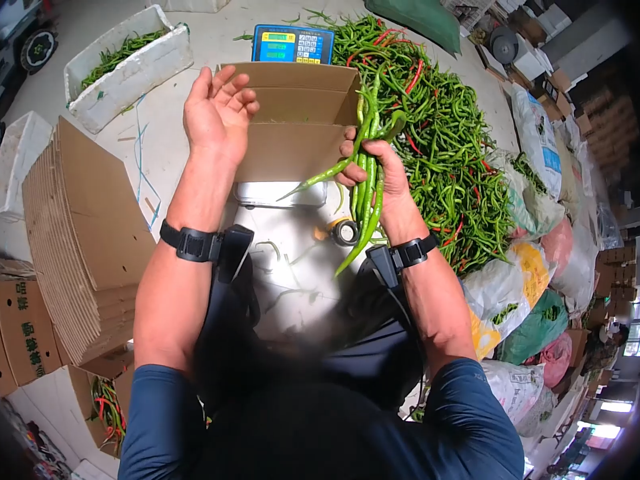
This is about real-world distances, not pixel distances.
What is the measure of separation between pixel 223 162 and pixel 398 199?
25.0 cm

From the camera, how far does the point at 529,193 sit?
2.790 feet

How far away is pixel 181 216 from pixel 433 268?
0.343m

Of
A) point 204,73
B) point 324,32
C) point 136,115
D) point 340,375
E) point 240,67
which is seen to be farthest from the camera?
point 136,115

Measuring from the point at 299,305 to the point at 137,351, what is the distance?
2.147 ft

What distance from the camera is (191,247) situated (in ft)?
0.795

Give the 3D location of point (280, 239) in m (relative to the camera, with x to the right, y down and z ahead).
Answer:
(-0.135, -0.001, 0.840)

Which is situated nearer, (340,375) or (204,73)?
(204,73)

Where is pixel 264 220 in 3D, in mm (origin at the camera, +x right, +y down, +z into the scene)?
(-192, -66, 831)

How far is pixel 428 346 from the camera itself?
0.348 meters

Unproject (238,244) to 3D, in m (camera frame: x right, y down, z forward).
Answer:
(-0.094, 0.005, 0.273)

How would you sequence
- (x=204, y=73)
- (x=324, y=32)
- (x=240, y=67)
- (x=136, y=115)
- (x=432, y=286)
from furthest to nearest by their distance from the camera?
(x=136, y=115) > (x=240, y=67) > (x=324, y=32) > (x=432, y=286) > (x=204, y=73)

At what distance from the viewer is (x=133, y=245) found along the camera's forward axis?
558 mm

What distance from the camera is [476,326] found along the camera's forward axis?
0.697m

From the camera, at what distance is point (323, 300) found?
0.833 m

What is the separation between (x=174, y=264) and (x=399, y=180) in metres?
0.304

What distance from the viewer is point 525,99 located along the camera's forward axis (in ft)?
3.779

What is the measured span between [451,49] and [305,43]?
1.450 m

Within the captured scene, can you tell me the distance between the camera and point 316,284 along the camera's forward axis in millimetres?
838

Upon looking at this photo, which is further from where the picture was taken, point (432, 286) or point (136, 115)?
point (136, 115)

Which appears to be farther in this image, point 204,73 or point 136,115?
point 136,115

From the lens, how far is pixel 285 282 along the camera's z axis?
0.842m

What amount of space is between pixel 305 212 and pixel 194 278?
610mm
